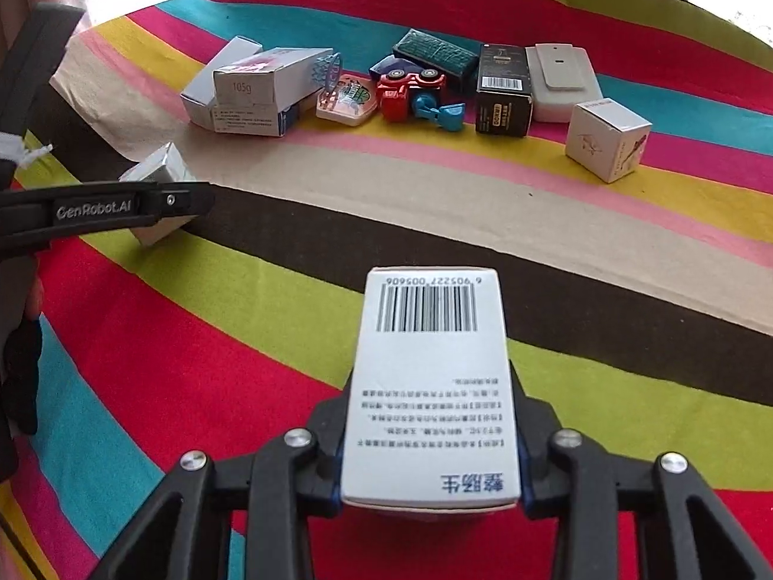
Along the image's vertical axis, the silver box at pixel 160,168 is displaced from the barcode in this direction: up.
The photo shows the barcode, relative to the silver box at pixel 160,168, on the right.
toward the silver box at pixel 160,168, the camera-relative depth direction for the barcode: farther
